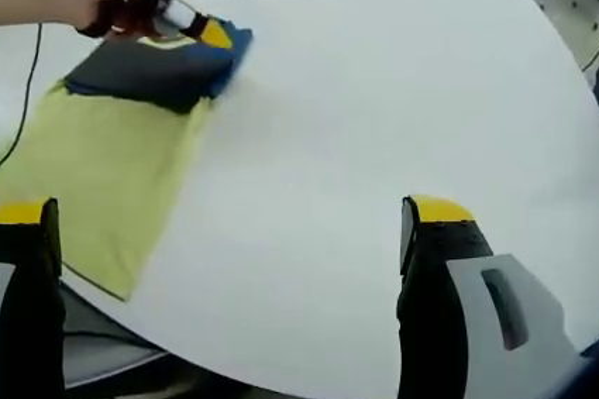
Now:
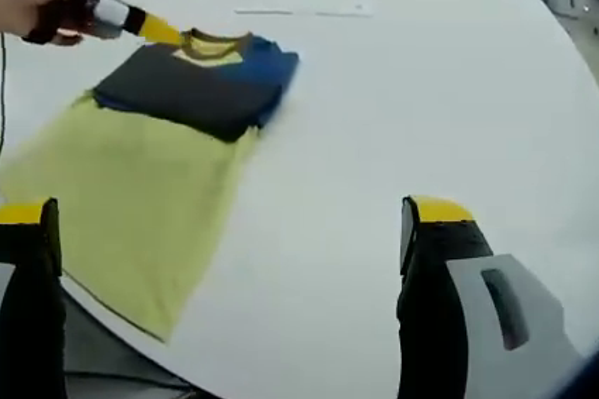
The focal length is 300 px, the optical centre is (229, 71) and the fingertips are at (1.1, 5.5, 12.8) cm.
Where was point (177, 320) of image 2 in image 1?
[138, 282]
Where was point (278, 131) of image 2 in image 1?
[231, 103]
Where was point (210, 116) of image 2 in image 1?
[166, 92]
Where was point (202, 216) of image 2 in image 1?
[156, 184]
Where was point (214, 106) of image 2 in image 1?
[170, 83]
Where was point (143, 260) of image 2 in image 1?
[106, 226]
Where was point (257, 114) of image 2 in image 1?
[209, 87]
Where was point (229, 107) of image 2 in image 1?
[183, 83]
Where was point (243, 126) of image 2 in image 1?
[195, 98]
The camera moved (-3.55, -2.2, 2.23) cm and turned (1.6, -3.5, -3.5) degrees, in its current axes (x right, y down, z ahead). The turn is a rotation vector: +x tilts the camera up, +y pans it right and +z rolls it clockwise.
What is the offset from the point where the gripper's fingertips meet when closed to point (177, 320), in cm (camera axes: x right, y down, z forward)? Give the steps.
Same point in image 1: (138, 282)
Lens distortion: too large to triangulate
Depth ≈ 17.9 cm
Right of the camera ≈ -4.3 cm
Down from the camera ≈ 20.5 cm
Offset = (right, down, depth) - fingertips = (-4.3, 20.5, 17.9) - (1.1, 5.5, 12.8) = (-5.4, 15.0, 5.1) cm
Would the fingertips close on that exact spot? no
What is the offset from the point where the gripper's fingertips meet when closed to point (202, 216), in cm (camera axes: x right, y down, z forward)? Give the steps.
Same point in image 1: (156, 184)
Lens distortion: too large to triangulate
Depth ≈ 26.2 cm
Right of the camera ≈ -2.6 cm
Down from the camera ≈ 13.9 cm
Offset = (right, down, depth) - fingertips = (-2.6, 13.9, 26.2) - (1.1, 5.5, 12.8) = (-3.7, 8.4, 13.4) cm
Would the fingertips close on that exact spot? no
